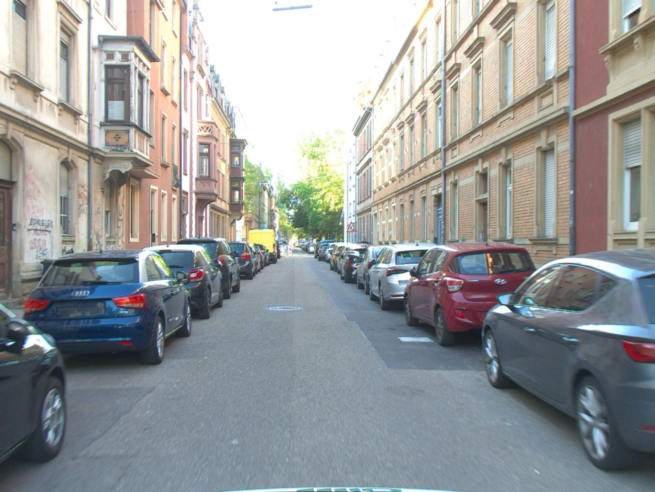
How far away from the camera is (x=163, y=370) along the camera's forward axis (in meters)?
7.85

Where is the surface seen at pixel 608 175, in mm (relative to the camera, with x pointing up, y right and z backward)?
(1289, 5382, -12787)

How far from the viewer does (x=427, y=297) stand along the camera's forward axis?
11.1 m

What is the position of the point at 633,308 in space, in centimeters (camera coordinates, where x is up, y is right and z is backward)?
(-41, 209, -456)

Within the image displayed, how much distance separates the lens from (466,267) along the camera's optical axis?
9.93 m

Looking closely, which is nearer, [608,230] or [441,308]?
[441,308]

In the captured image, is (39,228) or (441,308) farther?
(39,228)

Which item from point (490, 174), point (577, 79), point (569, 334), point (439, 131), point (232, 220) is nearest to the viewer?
point (569, 334)

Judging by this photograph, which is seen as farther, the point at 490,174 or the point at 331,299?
the point at 490,174

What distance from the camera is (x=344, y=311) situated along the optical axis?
14479 millimetres

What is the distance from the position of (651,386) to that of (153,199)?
26624 millimetres

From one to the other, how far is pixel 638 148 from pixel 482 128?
368 inches

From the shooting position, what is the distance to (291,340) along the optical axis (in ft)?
32.9

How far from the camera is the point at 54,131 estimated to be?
52.5 ft

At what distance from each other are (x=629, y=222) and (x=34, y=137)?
42.2ft

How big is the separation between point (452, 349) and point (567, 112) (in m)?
7.11

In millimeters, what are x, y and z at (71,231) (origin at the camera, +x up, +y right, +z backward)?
(395, -7090, -18134)

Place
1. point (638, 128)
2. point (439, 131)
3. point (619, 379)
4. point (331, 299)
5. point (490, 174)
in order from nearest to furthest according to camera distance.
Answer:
point (619, 379) → point (638, 128) → point (331, 299) → point (490, 174) → point (439, 131)

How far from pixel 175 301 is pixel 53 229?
28.5 feet

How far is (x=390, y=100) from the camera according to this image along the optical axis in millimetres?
41618

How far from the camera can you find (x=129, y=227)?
24.0 meters

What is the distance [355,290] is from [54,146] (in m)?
9.85

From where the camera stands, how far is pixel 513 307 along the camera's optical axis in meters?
6.79
